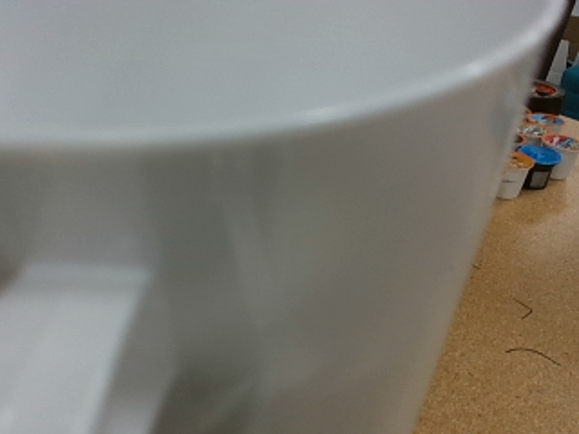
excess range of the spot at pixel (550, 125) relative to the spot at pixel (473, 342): 32 cm
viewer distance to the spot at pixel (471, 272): 52 cm
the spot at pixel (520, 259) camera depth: 55 cm
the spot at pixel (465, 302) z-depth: 49 cm
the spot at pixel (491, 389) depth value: 40 cm
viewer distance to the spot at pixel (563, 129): 77 cm
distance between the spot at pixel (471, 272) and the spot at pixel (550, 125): 35 cm
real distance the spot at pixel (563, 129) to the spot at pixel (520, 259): 32 cm
